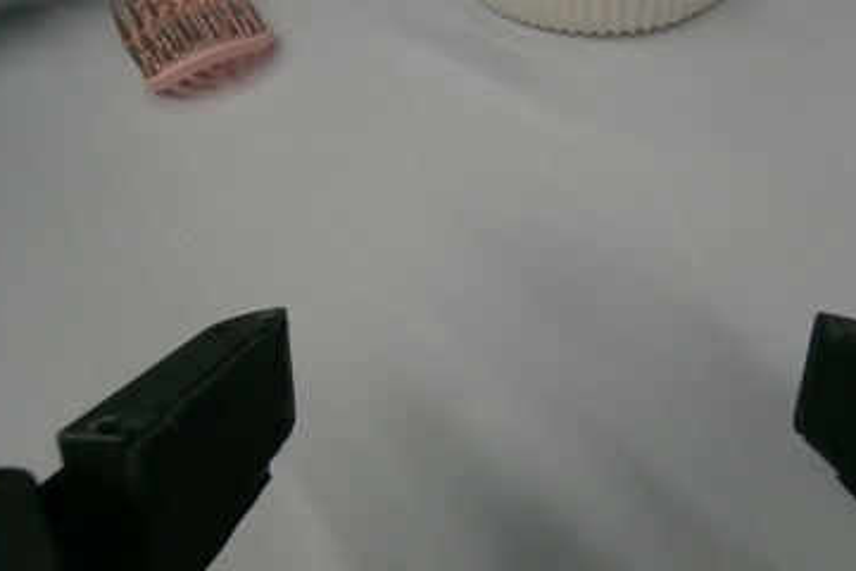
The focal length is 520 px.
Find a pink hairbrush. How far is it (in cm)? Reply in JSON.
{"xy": [189, 39], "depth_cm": 27.9}
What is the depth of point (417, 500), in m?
0.134
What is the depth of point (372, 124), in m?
0.233
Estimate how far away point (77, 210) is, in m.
0.228
